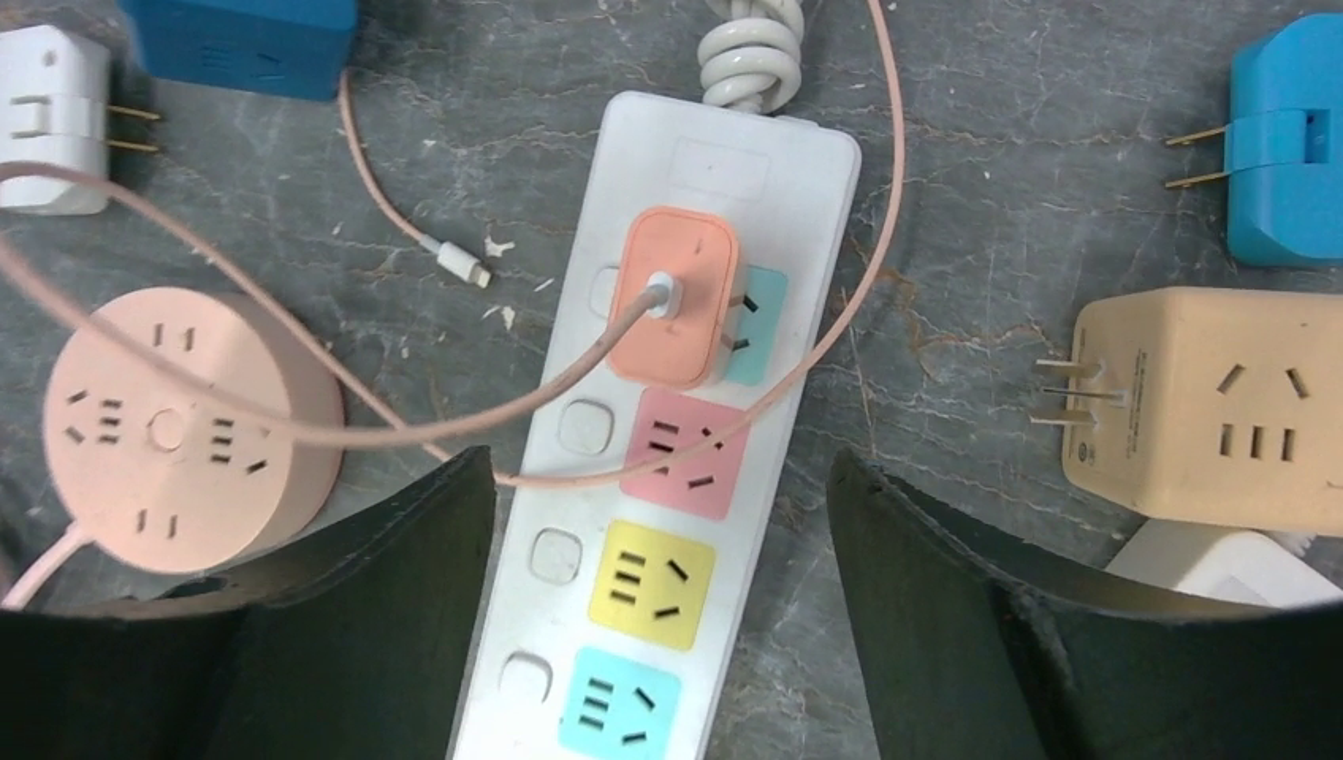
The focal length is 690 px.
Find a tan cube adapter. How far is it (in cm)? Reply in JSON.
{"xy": [1201, 415], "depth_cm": 15.9}
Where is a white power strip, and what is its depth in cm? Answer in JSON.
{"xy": [627, 561], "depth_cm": 20.9}
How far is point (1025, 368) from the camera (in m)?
0.218
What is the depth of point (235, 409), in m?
0.227
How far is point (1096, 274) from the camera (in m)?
0.214
